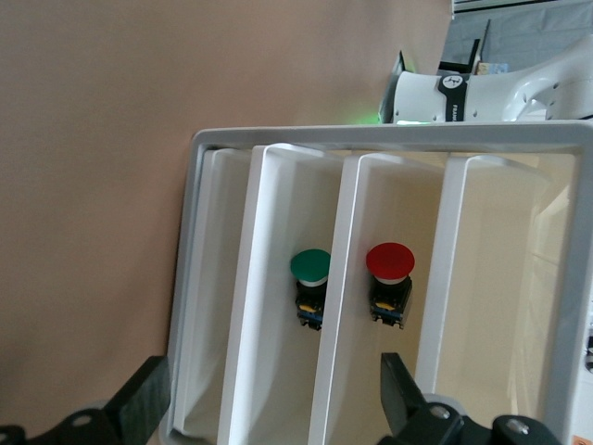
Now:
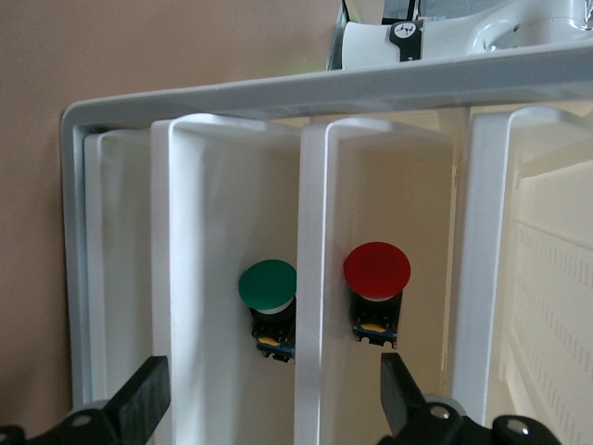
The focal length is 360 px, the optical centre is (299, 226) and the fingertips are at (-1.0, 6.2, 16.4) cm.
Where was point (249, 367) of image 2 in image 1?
[291, 328]
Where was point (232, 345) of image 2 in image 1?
[280, 309]
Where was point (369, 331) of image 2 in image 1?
[381, 309]
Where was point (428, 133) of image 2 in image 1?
[428, 167]
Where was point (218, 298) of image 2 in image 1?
[275, 274]
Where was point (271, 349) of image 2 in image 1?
[308, 317]
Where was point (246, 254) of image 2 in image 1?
[298, 242]
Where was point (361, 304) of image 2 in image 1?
[378, 287]
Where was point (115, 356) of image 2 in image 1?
[201, 305]
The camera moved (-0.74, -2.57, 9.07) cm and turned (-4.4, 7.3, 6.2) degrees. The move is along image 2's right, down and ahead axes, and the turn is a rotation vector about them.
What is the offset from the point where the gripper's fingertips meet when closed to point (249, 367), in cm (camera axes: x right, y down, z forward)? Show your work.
In image 1: (291, 328)
Lens distortion: small
Without the rotation = (291, 328) rotated by (4.4, -7.3, -6.2) degrees = (255, 302)
Disparity in y = 302 - 367 = -65 px
Pixels from centre = 302 - 226 = 76 px
Depth = (focal length · move down - pixels from centre · move ahead) / disparity = (360 · (-2.57) - 76 · 9.07) / (-65) = (-925.2 - 689.32) / (-65) = -1614.52 / (-65) = 24.8 cm
Right of the camera = (x - centre x) · depth / focal length = (249 - 299) · 24.8 / 360 = -3.4 cm
Down from the camera = (y - centre y) · depth / focal length = (367 - 226) · 24.8 / 360 = 9.7 cm
Offset = (right, down, depth) - fingertips = (-3.4, 9.7, 24.8) - (-1.0, 6.2, 16.4) = (-2.4, 3.5, 8.4) cm
Is that point where the fingertips would close? no
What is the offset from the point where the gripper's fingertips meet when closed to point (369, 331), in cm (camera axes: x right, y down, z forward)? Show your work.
In image 1: (381, 309)
Lens distortion: small
Without the rotation = (381, 309) rotated by (4.4, -7.3, -6.2) degrees = (340, 272)
Disparity in y = 272 - 331 = -59 px
Pixels from centre = 272 - 226 = 46 px
Depth = (focal length · move down - pixels from centre · move ahead) / disparity = (360 · (-2.57) - 46 · 9.07) / (-59) = (-925.2 - 417.22) / (-59) = -1342.42 / (-59) = 22.8 cm
Right of the camera = (x - centre x) · depth / focal length = (369 - 299) · 22.8 / 360 = 4.4 cm
Down from the camera = (y - centre y) · depth / focal length = (331 - 226) · 22.8 / 360 = 6.7 cm
Offset = (right, down, depth) - fingertips = (4.4, 6.7, 22.8) - (-1.0, 6.2, 16.4) = (5.4, 0.5, 6.4) cm
Is that point where the fingertips would close? no
